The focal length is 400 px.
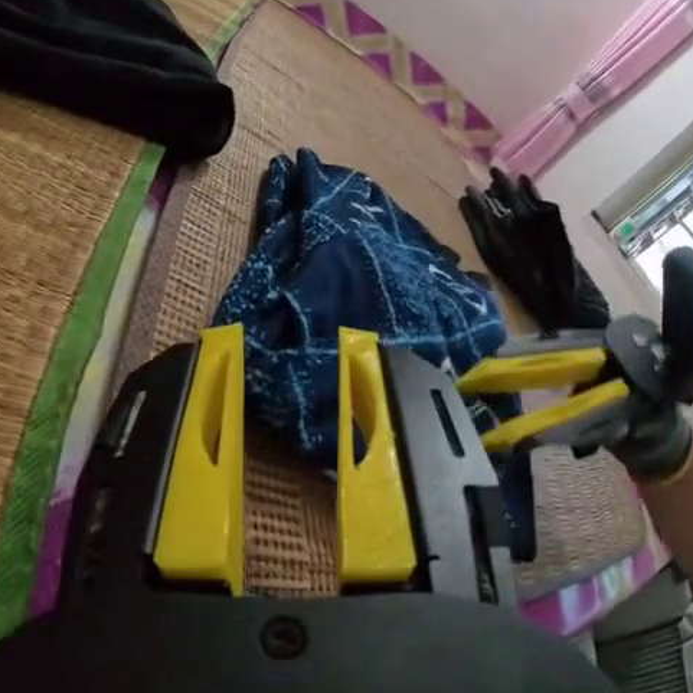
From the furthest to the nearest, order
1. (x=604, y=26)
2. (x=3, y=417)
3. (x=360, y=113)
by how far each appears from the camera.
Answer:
1. (x=604, y=26)
2. (x=360, y=113)
3. (x=3, y=417)

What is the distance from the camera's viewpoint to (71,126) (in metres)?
0.239

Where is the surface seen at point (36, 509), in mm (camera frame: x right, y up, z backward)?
(-124, -69, -127)

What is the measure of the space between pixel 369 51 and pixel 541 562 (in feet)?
7.438

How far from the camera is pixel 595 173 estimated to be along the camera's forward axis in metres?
1.839

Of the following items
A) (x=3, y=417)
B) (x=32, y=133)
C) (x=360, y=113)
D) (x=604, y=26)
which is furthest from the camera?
(x=604, y=26)

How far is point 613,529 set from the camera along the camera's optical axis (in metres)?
0.586

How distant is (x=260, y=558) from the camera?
0.197 m

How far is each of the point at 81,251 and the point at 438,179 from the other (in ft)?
3.263

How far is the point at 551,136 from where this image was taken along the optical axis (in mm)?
1957

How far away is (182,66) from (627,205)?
2246 millimetres

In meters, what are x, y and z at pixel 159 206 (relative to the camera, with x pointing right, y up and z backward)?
(-0.149, 0.112, -0.290)

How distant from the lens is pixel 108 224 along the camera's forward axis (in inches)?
8.83

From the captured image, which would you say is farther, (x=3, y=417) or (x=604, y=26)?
(x=604, y=26)

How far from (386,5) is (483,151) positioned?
1098 mm

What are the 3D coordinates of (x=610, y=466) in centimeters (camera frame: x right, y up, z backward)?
(55.0, -24.8, -73.1)

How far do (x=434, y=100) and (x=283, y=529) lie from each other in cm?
246.9

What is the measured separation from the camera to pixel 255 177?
399mm

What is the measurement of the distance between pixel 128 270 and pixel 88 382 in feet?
0.300

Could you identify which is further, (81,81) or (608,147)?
(608,147)

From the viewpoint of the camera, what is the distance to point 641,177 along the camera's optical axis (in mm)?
1669

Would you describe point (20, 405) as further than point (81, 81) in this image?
No

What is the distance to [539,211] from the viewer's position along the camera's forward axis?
0.742 meters
